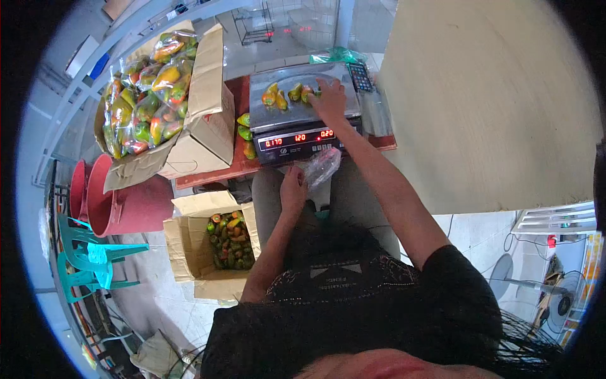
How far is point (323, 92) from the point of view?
0.454 metres

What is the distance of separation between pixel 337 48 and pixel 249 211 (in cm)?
73.2

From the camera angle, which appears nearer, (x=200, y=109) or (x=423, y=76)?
(x=200, y=109)

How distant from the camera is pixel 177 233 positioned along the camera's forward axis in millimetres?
668

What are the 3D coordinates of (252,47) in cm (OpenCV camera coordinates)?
(-110.4, -259.2, 284.3)

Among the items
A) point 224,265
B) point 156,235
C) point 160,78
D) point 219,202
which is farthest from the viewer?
point 156,235

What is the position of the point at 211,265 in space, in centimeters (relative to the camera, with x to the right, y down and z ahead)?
(-52.3, 41.5, 85.5)

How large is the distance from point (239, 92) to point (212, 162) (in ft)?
1.083

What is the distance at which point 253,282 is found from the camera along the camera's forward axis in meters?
0.363

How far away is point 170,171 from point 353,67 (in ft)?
2.613

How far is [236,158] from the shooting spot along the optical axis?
0.633 meters

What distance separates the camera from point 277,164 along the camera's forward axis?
2.023 ft

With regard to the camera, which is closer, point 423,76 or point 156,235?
point 423,76

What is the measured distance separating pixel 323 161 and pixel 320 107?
0.516 feet

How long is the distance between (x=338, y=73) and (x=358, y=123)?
19.2cm

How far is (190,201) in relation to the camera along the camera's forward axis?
2.234 feet

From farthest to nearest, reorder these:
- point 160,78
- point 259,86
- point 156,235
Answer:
point 156,235
point 259,86
point 160,78

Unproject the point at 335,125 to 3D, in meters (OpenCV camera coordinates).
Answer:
(0.056, -0.139, 0.434)

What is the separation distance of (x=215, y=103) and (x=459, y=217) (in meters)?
1.370

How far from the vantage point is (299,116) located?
1.813 ft

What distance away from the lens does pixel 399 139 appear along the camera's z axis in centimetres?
61.0

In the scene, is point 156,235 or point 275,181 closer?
point 275,181

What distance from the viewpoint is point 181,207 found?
0.692 metres
